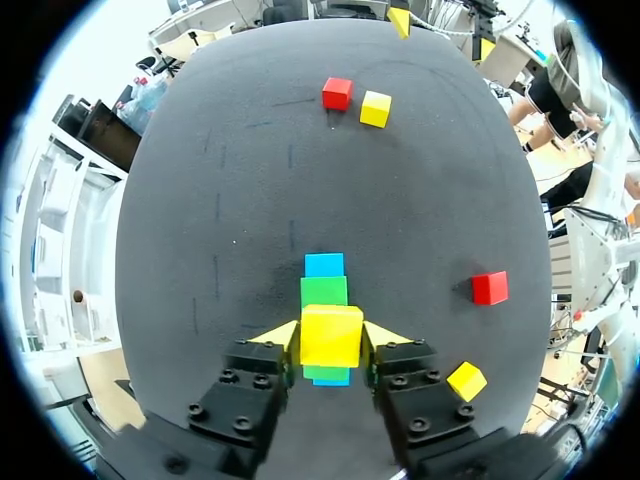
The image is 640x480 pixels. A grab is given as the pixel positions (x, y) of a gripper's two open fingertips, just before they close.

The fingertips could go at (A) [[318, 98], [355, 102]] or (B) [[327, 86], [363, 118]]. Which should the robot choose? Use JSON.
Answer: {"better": "A", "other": "blocked"}

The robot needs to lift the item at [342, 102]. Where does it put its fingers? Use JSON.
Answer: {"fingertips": [[318, 96], [358, 103]]}

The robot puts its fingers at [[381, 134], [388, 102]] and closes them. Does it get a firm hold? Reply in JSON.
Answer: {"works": true}

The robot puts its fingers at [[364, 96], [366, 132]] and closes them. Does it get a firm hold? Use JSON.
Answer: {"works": true}

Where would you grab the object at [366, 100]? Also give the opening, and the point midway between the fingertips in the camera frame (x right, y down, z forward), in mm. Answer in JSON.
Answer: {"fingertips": [[353, 109], [395, 119]], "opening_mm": 53, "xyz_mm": [54, -158, 216]}

